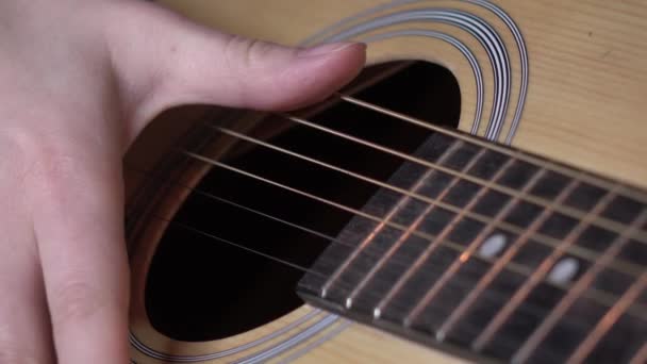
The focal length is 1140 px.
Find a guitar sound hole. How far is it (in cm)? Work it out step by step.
Location: (259, 281)
Opposite edges: (154, 326), (440, 66)
Apparent span = √((440 - 154)² + (326 - 66)²) = 387 px
Actual span ≈ 9.8 cm
Depth = focal length · actual span / apparent span = 1140 · 9.8 / 387 = 28.9 cm
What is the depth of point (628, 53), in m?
0.26
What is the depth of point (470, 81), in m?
0.27
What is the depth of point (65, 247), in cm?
25.0
